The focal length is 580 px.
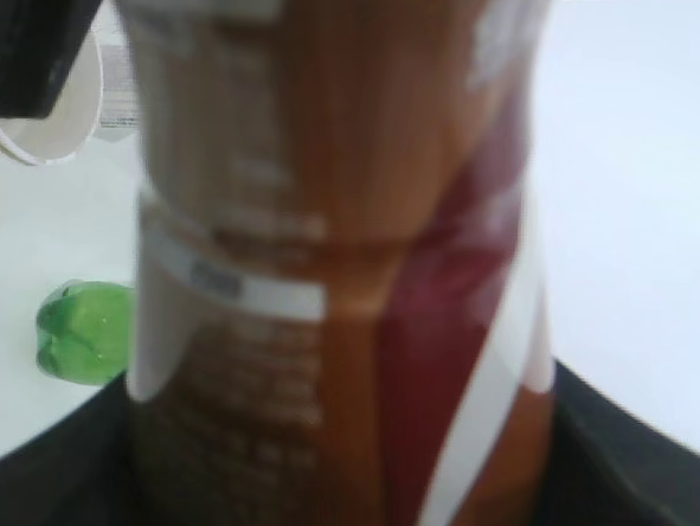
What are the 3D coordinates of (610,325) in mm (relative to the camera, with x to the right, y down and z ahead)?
(208, 49, 468)

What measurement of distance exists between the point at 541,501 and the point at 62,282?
329 millimetres

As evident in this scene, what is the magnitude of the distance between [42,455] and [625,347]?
1.540 feet

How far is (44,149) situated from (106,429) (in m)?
0.15

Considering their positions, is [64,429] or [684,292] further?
[684,292]

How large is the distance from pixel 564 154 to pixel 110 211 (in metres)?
0.36

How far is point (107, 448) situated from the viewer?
77mm

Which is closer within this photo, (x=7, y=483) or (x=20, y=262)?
(x=7, y=483)

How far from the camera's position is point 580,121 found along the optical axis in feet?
1.60

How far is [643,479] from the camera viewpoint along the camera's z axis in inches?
2.67

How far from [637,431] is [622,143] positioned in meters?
0.46

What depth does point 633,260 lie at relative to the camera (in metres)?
0.47

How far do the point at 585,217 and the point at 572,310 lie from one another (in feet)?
0.26

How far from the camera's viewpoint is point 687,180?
47.7 cm

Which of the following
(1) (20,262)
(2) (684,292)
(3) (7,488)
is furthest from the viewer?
(2) (684,292)

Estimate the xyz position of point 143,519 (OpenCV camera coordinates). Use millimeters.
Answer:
(-29, 37, 85)

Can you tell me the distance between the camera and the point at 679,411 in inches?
17.95

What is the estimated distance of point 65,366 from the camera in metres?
0.33

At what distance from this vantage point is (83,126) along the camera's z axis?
0.708 ft

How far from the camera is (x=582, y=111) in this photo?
1.601ft

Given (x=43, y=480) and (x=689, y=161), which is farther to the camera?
(x=689, y=161)

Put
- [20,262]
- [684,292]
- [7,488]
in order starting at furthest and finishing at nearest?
[684,292] → [20,262] → [7,488]

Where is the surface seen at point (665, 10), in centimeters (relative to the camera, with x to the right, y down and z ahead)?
(27.4, -22.0, 50.2)
